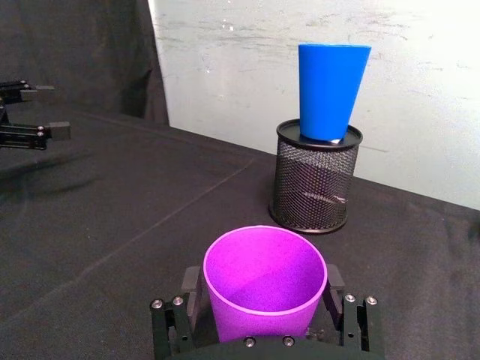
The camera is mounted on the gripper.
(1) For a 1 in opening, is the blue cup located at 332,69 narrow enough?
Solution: No.
